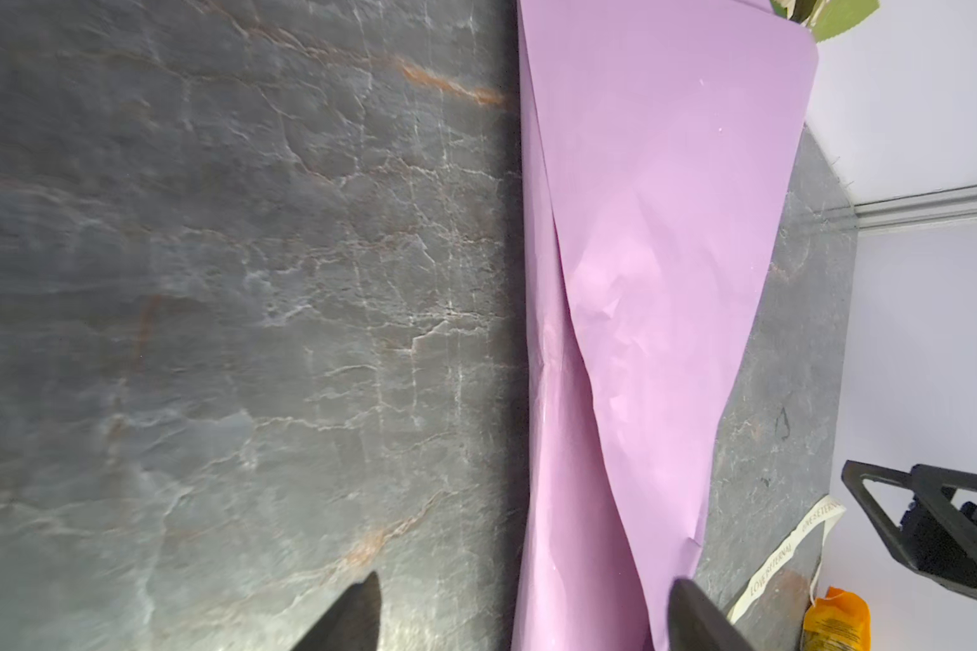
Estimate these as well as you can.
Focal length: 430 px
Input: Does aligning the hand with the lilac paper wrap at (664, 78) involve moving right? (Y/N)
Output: Y.
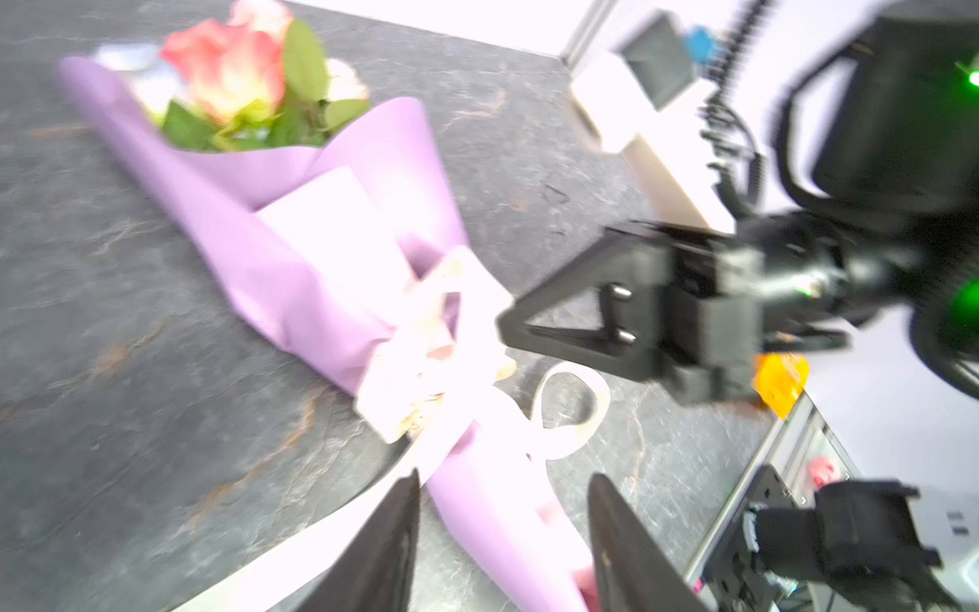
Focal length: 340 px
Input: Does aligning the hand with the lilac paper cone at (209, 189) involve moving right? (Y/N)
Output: N.
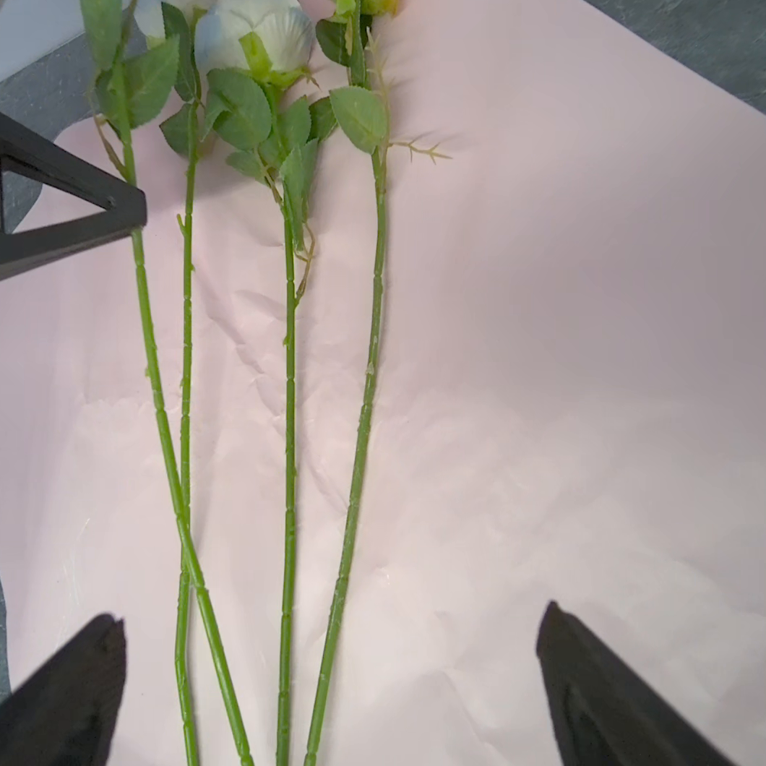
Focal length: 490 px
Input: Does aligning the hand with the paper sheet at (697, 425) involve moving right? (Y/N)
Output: Y.
